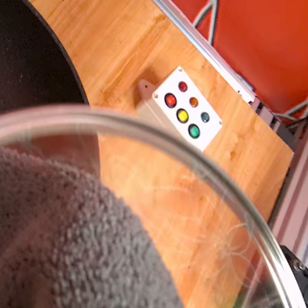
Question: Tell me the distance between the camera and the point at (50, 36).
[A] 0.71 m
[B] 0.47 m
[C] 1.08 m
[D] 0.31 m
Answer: D

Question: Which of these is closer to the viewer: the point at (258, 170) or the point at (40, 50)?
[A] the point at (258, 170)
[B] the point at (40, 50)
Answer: B

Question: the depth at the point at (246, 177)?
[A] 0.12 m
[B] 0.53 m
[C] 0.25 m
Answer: B

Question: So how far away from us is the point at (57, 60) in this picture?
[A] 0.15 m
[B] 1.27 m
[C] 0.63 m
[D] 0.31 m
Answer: D

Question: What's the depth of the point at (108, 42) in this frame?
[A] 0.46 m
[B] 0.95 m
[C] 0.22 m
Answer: A

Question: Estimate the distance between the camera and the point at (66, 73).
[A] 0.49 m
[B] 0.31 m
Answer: B

